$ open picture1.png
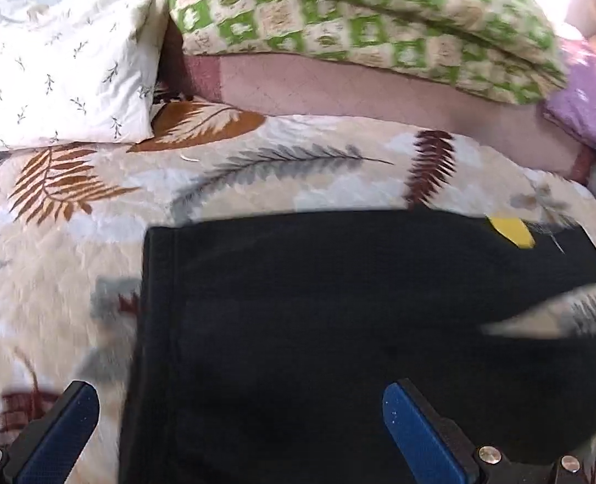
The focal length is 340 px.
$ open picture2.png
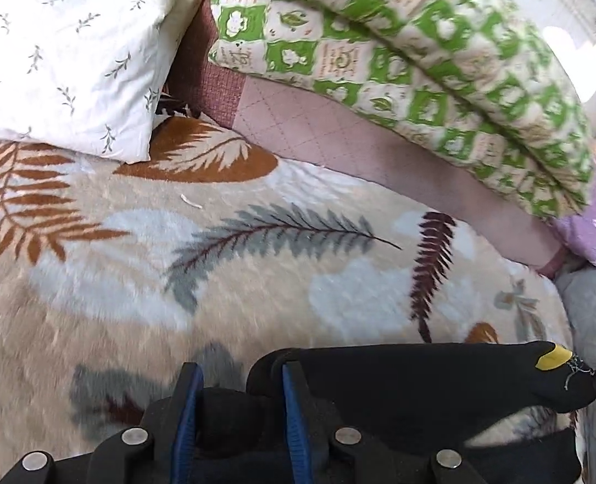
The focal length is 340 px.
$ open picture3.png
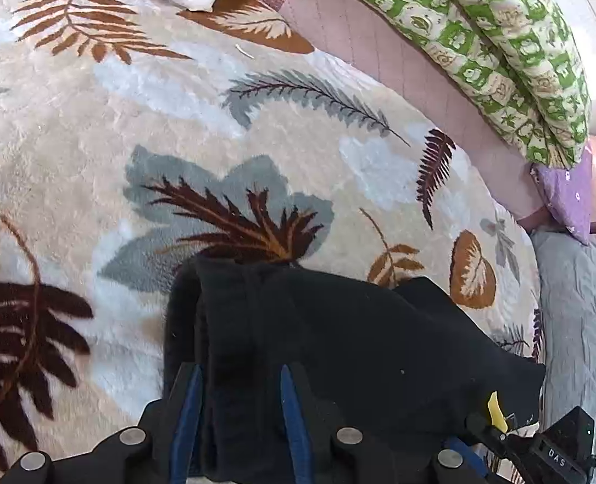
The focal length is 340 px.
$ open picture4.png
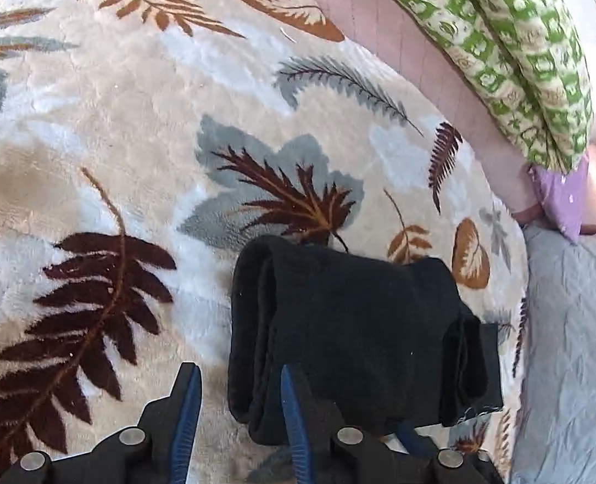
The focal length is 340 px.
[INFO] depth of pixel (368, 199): 30.1cm
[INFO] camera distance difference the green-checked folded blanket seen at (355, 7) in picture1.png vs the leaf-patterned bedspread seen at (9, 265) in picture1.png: 8.3cm
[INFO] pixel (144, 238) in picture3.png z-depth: 16.8cm
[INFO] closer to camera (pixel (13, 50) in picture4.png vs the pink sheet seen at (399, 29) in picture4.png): pixel (13, 50) in picture4.png
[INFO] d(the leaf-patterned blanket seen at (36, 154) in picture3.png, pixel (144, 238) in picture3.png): 8.2cm
